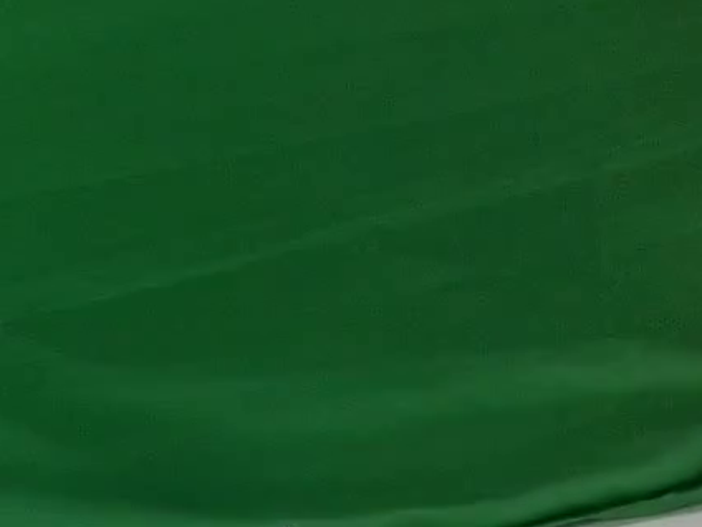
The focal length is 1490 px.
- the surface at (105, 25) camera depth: 63.9 cm
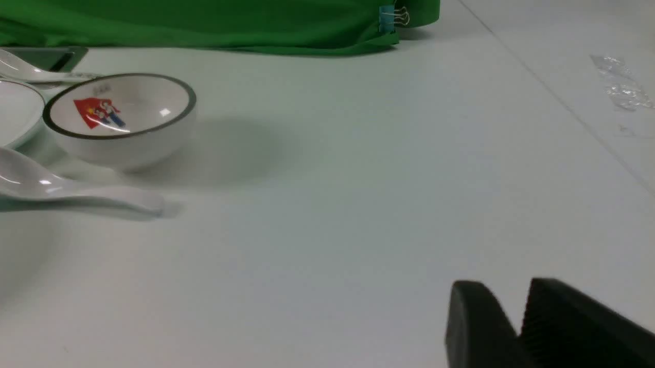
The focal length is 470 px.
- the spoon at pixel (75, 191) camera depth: 35.6 cm
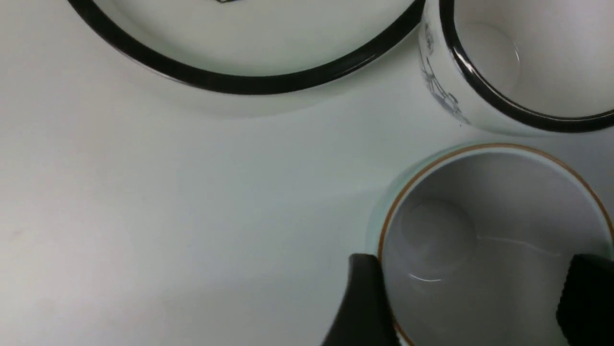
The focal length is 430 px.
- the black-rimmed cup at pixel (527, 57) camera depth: 18.8 cm
